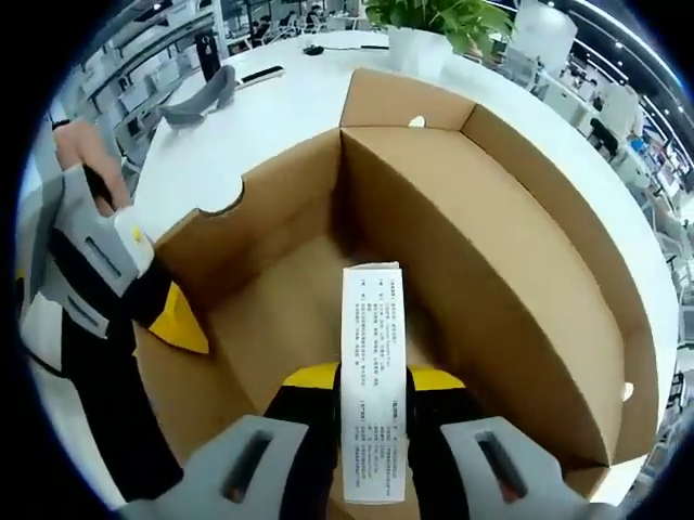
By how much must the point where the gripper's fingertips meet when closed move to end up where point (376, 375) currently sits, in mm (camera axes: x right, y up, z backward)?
(-6, 10, 41)

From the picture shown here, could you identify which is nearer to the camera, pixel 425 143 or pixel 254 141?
pixel 425 143

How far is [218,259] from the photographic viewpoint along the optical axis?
119 millimetres

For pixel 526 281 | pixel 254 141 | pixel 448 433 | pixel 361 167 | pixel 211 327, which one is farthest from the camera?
pixel 254 141

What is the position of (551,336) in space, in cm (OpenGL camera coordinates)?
(7.8, -3.0, -6.8)

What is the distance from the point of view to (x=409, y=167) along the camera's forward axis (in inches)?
4.03

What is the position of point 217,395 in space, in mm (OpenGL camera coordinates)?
(-90, -80, -102)

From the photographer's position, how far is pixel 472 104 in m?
0.158

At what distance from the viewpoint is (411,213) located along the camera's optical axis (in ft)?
0.346

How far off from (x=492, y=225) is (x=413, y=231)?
0.131ft

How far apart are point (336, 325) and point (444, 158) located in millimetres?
130

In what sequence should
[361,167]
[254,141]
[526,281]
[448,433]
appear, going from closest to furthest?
[448,433] → [526,281] → [361,167] → [254,141]

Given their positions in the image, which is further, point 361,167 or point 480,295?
point 361,167

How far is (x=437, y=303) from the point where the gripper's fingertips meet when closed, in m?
0.045

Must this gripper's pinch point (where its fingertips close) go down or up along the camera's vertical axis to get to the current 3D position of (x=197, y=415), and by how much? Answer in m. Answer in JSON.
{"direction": "down", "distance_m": 0.021}

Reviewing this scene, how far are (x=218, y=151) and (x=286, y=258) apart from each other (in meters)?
0.226

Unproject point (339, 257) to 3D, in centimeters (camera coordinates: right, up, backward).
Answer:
(-1.9, 0.6, -17.4)

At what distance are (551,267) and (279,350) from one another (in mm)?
182

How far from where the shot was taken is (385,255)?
153 millimetres

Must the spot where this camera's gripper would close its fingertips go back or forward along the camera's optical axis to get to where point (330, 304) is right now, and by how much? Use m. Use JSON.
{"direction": "forward", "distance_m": 0.031}

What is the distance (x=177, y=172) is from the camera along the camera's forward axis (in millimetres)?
230

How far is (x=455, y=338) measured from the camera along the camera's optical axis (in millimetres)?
125

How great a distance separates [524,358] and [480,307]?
0.034 metres

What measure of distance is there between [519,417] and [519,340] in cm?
7.1

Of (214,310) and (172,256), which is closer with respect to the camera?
(172,256)

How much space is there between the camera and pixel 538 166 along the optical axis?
146mm

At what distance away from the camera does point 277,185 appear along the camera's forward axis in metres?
0.110
